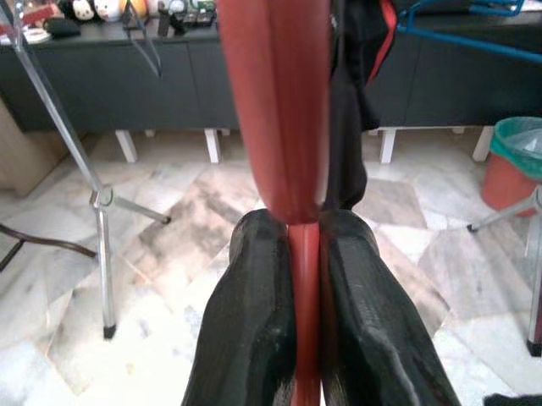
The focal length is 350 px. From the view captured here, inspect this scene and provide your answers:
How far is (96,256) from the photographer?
110.3cm

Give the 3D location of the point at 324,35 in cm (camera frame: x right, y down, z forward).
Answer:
(0.9, -2.9, 6.0)

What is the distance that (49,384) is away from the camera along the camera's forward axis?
2.723 feet

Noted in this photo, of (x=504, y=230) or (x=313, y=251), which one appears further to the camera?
(x=504, y=230)

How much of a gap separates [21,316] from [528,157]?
1547 mm

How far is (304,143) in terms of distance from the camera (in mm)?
65

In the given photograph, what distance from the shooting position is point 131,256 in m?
1.115

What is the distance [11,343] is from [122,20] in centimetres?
109.4

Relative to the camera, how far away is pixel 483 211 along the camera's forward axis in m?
1.184

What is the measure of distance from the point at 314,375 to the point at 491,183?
4.333 feet

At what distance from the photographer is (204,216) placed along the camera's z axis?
1.245 m

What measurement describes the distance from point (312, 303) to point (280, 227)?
18 mm

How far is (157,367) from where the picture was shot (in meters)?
0.842

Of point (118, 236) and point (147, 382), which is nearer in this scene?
point (147, 382)

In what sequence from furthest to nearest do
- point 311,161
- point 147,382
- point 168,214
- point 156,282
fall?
point 168,214 > point 156,282 > point 147,382 > point 311,161

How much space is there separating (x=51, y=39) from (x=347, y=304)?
146.4 cm

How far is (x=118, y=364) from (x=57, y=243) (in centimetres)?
43.6

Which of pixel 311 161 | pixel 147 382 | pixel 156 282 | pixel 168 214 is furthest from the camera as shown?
pixel 168 214

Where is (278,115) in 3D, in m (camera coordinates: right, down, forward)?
(0.001, -0.015, 0.062)

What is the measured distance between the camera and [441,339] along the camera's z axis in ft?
2.804

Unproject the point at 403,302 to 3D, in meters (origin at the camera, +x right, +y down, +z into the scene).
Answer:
(0.024, 0.019, 0.062)

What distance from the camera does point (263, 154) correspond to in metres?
0.069

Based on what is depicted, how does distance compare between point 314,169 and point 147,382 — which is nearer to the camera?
point 314,169
